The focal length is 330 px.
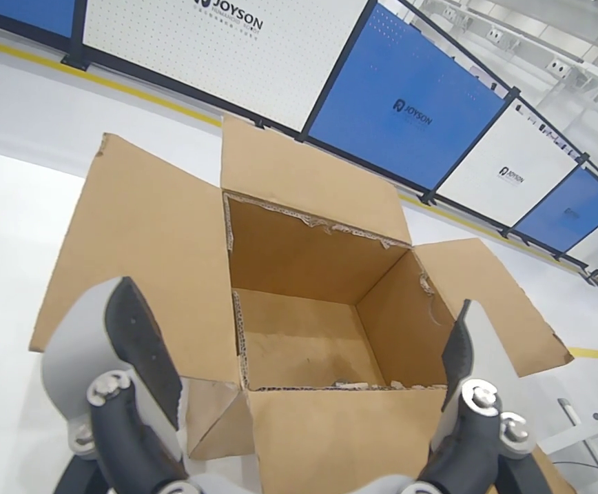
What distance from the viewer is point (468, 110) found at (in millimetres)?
2698

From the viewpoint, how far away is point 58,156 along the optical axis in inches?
54.13

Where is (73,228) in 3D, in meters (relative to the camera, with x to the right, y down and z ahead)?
(-0.141, -0.012, 0.205)

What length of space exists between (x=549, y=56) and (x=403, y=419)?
7.271 m

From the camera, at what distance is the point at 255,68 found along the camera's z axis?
2236 millimetres

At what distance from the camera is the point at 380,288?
0.540m

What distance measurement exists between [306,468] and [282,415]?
0.036m

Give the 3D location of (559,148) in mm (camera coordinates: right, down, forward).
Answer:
(2436, -928, 3074)

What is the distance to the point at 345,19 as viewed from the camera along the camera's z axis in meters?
2.152

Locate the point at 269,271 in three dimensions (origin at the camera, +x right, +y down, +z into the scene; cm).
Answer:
(-4.3, 3.6, 48.4)

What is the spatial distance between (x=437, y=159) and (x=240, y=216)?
2.981 metres

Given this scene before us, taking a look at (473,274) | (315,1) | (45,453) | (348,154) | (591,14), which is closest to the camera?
(45,453)

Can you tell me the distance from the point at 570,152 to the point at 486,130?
105.2 cm

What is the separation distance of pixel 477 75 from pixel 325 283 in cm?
271.8

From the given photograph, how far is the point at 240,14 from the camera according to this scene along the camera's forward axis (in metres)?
2.020

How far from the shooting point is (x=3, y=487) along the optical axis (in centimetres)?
22.7

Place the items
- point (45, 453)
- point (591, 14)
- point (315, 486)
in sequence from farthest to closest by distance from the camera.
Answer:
point (591, 14)
point (45, 453)
point (315, 486)

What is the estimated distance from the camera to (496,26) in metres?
5.511

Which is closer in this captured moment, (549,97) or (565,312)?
(565,312)

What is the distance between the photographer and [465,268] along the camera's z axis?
1.567ft

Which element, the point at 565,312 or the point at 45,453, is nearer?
the point at 45,453

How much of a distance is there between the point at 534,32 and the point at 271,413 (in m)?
7.680

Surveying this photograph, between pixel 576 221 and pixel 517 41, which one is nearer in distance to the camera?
pixel 576 221
